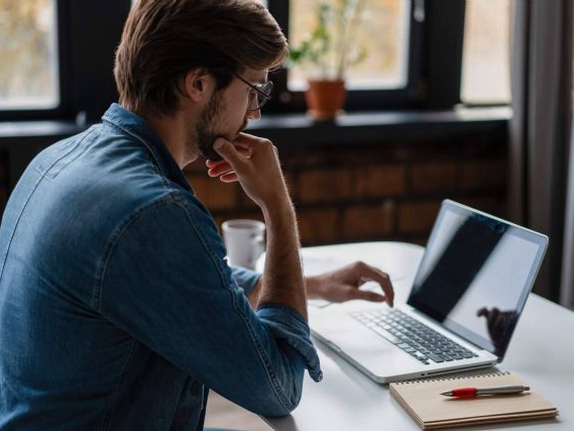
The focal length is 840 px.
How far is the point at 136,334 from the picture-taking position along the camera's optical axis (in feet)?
3.37

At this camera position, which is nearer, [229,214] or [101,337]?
[101,337]

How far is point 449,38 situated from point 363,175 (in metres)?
0.75

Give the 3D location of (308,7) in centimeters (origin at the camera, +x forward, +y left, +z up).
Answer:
(331, -8, 82)

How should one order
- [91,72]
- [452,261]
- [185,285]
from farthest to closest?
1. [91,72]
2. [452,261]
3. [185,285]

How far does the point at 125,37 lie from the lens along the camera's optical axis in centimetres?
123

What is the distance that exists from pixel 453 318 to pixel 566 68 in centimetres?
215

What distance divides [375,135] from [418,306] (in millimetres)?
1722

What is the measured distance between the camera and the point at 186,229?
101 centimetres

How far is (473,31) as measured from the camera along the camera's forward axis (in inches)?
144

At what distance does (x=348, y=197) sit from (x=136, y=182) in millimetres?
2306

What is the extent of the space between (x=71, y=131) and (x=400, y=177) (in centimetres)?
130

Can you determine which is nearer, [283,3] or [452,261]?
[452,261]

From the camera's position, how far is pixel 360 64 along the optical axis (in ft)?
11.4

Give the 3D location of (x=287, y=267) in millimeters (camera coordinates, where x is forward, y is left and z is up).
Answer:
(1214, 0, -76)

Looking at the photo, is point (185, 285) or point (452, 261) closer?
point (185, 285)

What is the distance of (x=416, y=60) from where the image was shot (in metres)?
3.59

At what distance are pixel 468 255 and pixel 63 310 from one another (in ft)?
2.48

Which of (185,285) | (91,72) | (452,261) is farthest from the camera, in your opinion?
(91,72)

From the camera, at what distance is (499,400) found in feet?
3.90

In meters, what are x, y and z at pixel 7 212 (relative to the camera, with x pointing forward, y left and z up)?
(1.21, 0.40, 0.00)

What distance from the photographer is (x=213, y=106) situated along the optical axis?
1206 mm

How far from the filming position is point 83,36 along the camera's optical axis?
2.99 meters
